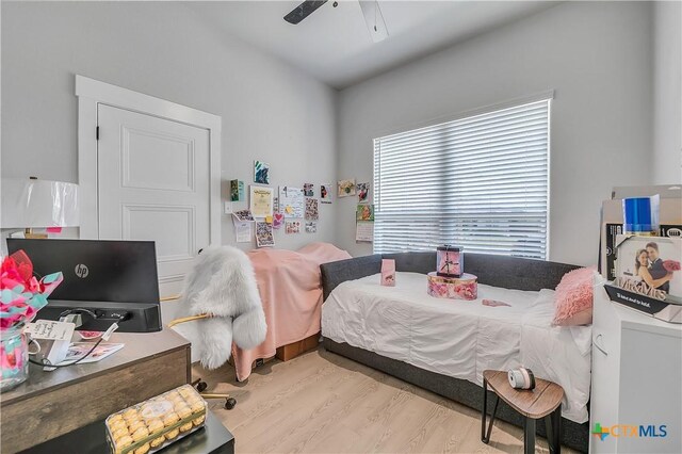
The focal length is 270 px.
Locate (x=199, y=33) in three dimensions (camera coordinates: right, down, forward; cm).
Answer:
(-117, -160, 225)

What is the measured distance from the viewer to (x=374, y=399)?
176cm

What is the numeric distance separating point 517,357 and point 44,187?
249 centimetres

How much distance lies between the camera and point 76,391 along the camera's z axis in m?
0.74

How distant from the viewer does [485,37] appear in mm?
2424

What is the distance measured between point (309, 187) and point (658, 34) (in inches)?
113

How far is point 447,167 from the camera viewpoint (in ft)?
8.80

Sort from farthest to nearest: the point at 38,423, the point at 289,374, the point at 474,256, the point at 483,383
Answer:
the point at 474,256 > the point at 289,374 > the point at 483,383 > the point at 38,423

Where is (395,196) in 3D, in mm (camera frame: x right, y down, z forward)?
(619, -343, 3059)

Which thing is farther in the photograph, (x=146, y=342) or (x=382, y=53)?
(x=382, y=53)

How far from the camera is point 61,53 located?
5.40 ft

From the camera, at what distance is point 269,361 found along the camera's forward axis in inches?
88.3

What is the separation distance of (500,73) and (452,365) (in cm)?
240

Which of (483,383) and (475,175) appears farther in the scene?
(475,175)

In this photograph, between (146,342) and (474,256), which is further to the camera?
(474,256)

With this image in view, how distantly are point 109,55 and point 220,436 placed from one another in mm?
2373

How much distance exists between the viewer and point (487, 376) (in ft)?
4.57

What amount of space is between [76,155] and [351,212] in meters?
2.49

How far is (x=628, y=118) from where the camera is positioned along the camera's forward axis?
6.13 ft

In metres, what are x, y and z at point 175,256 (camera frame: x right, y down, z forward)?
(-1.31, 0.23, 2.14)

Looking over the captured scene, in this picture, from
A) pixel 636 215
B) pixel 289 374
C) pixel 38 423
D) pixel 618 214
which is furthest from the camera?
pixel 289 374

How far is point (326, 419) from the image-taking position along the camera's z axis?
1.58m

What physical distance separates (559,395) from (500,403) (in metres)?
0.37
